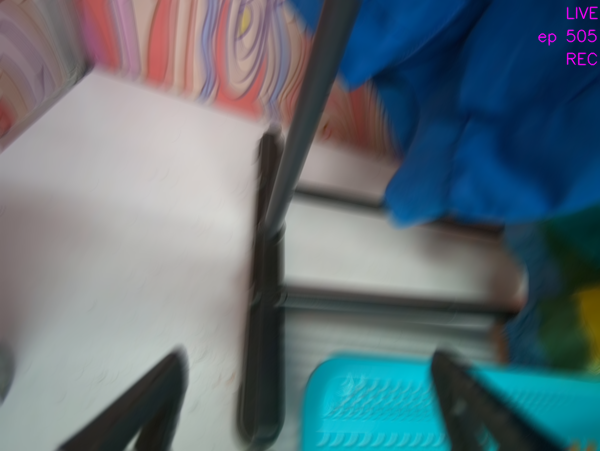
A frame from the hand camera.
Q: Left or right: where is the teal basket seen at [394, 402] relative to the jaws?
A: right
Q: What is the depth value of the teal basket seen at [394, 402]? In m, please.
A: 0.233
